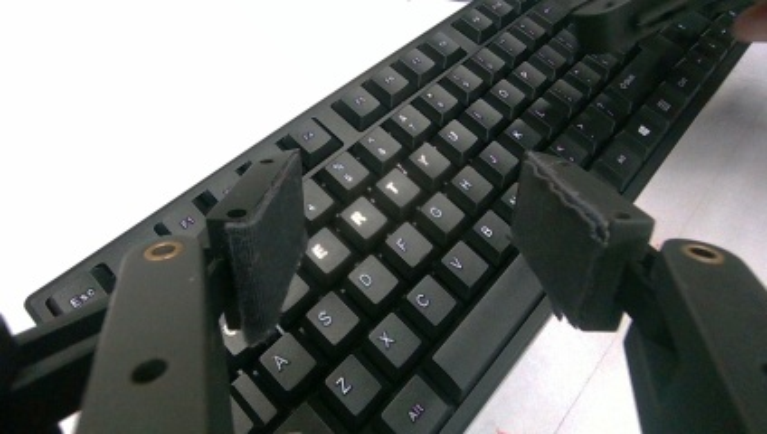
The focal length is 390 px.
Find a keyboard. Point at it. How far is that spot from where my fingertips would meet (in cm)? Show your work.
Where the fingertips would meet: at (401, 200), depth: about 10.8 cm
Keyboard: at (416, 313), depth: about 13.3 cm
Ahead = object depth - fingertip depth = 13.3 - 10.8 = 2.5 cm
Right of the fingertips: about 0.7 cm
Down from the fingertips: about 3.7 cm
Distance = sqrt(ahead^2 + right^2 + down^2) = sqrt(2.5^2 + 0.7^2 + 3.7^2) = 4.5 cm
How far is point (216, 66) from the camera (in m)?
0.20
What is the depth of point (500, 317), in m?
0.14
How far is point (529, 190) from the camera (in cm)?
9.9
